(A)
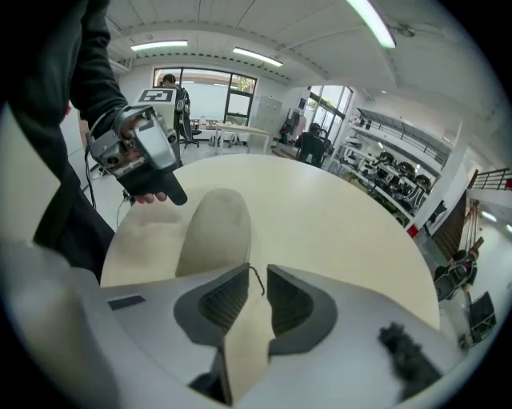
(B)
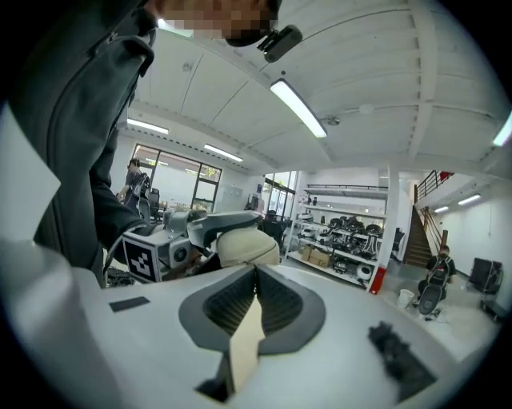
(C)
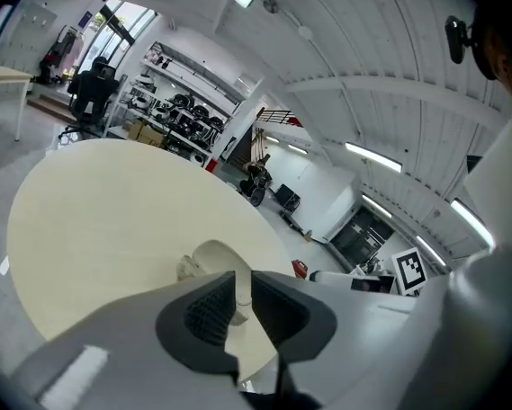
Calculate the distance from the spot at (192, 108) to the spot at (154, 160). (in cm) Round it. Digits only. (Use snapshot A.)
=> 494
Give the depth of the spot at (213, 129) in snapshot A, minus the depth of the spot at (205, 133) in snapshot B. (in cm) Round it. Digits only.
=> 129
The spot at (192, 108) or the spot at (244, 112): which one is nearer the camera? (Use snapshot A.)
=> spot at (192, 108)
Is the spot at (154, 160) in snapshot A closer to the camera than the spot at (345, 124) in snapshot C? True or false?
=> true
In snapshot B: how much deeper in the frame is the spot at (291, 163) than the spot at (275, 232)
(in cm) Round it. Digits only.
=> 135
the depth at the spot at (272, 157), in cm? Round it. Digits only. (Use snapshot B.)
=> 374
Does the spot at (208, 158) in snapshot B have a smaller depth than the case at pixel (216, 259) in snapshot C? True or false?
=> false
